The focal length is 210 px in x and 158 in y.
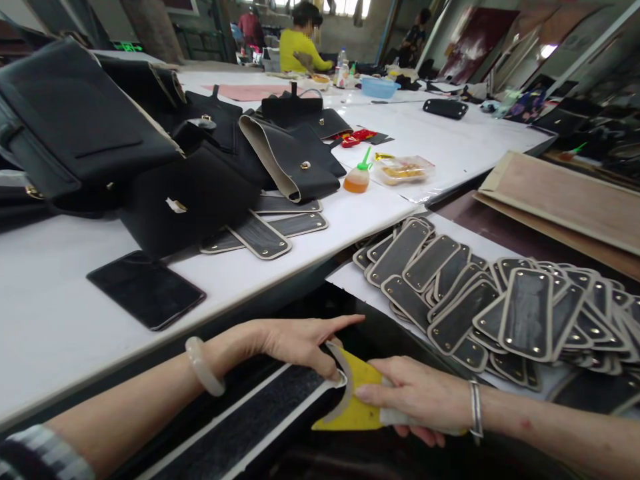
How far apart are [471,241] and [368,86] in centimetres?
144.4

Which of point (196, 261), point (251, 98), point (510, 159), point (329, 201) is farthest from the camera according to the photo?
point (251, 98)

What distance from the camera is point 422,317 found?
40.1 centimetres

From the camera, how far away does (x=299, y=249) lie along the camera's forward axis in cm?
38.5

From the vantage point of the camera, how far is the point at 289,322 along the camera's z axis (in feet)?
0.835

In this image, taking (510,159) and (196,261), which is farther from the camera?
(510,159)

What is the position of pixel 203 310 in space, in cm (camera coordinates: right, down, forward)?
(-16.4, 13.1, 30.7)

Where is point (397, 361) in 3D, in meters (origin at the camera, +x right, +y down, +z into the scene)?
(0.087, 0.180, 0.238)

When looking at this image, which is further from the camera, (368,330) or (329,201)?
(368,330)

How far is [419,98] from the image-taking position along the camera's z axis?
1352 mm

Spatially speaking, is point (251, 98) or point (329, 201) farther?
point (251, 98)

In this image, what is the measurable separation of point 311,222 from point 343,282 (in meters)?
0.184

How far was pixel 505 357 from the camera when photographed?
1.248 ft

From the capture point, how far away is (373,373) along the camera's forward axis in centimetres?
24.7

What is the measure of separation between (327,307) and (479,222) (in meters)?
0.805

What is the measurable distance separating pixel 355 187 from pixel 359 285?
31.5 centimetres

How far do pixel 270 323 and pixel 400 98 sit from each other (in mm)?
1797

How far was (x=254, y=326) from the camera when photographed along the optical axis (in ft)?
0.785

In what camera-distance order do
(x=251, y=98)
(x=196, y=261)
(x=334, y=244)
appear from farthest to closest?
(x=251, y=98)
(x=334, y=244)
(x=196, y=261)

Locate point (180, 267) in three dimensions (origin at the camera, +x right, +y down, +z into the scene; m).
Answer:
(-0.220, 0.057, 0.340)

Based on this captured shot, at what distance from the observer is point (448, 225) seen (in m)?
0.596

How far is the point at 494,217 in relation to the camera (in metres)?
0.655

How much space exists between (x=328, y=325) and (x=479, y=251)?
0.516 metres
